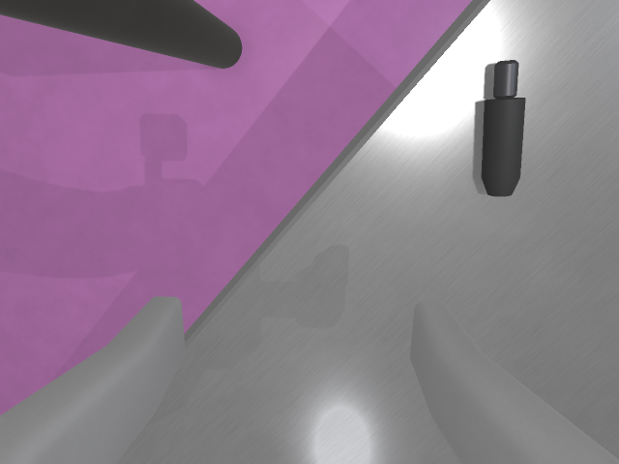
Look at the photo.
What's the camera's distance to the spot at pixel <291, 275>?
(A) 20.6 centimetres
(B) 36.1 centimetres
A
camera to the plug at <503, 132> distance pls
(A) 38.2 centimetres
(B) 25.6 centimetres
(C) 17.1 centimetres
C
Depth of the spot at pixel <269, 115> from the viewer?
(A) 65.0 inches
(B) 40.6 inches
B
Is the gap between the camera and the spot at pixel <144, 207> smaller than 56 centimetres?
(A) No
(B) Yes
A
